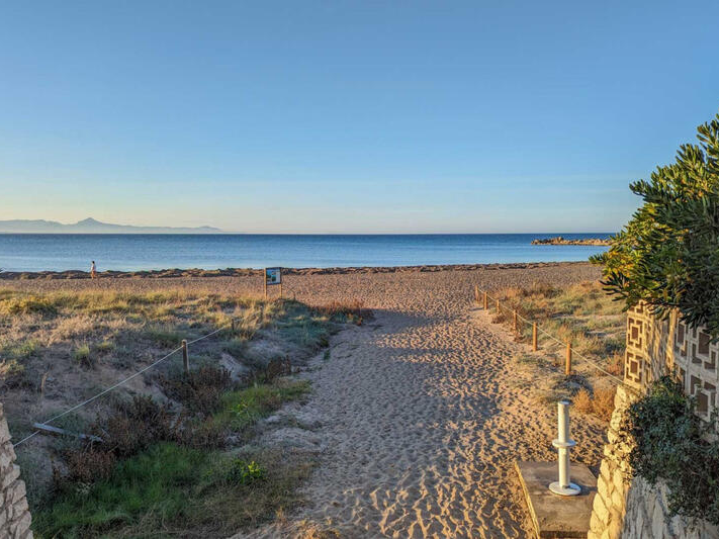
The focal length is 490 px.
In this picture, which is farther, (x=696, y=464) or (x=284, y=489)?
(x=284, y=489)

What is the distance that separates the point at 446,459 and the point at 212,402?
4.57m

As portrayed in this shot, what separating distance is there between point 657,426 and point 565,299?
17784mm

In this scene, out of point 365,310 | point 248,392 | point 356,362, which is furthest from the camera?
point 365,310

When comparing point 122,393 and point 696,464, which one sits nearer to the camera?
point 696,464

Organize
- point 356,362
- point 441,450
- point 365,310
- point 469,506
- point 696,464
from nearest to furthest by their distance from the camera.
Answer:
point 696,464
point 469,506
point 441,450
point 356,362
point 365,310

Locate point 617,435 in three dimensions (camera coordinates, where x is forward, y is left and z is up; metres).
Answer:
(4.19, -2.24, -1.44)

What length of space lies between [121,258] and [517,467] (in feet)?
250

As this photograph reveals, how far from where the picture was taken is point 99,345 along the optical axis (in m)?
9.93

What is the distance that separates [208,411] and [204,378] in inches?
52.3

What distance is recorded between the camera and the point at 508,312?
61.0 ft

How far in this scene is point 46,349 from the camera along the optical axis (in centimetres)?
916

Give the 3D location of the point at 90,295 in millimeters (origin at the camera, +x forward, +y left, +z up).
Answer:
(16875, 9185, -905)

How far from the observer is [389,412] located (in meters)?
9.53

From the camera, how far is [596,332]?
46.8ft

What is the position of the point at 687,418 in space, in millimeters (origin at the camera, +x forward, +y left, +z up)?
(3272, -2226, -1011)

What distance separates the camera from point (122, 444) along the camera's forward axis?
276 inches

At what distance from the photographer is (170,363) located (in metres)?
10.6

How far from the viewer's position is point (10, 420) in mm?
6681

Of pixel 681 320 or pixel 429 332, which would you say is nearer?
pixel 681 320

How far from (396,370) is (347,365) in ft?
4.73

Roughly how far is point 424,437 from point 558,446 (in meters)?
2.96

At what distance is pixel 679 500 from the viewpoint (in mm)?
2826
